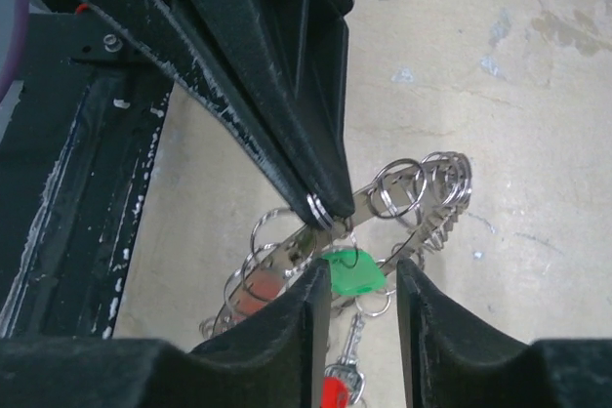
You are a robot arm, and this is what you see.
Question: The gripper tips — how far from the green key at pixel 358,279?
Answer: Distance is 0.4 inches.

